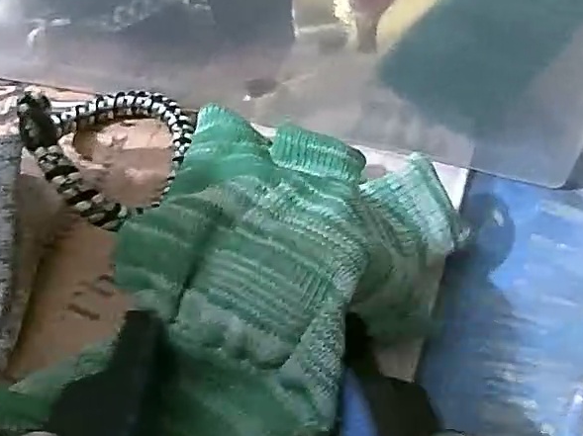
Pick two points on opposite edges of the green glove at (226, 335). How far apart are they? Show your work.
Actual size ≈ 5.0 cm
Edge pixels: (114, 256), (336, 413)
Apparent size = sqrt((336 - 114)^2 + (413 - 256)^2) = 272 px
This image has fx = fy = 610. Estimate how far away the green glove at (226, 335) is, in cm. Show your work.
Depth = focal length * actual size / apparent size = 610 * 5.0 / 272 = 11.2 cm
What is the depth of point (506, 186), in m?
0.15
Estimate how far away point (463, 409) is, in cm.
11.3
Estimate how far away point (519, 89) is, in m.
0.13
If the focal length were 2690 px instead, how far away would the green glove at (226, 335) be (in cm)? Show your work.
Depth = focal length * actual size / apparent size = 2690 * 5.0 / 272 = 49.4 cm
